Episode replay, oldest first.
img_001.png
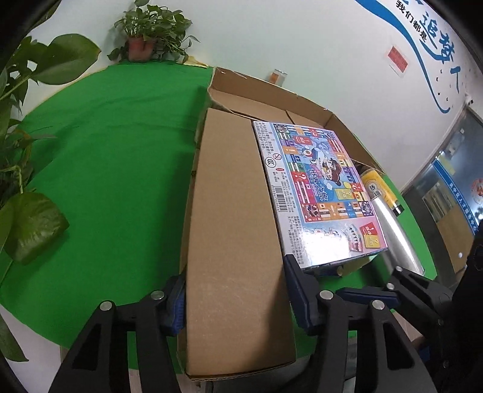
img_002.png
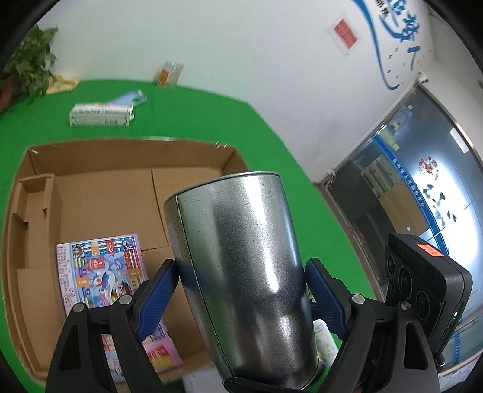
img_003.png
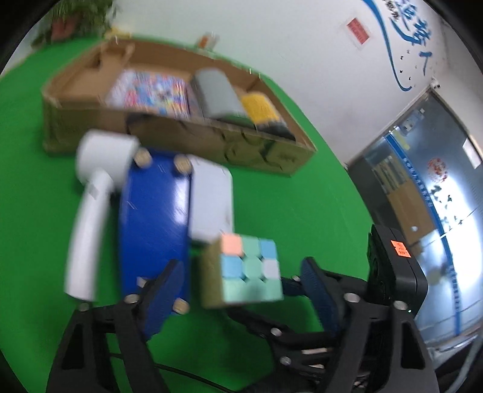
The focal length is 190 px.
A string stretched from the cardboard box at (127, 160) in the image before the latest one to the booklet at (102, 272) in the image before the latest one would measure 0.211m.
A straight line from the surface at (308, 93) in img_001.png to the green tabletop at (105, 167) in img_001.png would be 1.223m long.
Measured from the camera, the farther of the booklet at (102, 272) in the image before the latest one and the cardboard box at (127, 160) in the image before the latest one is the cardboard box.
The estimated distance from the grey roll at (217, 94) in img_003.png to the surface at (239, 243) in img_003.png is 0.204m.
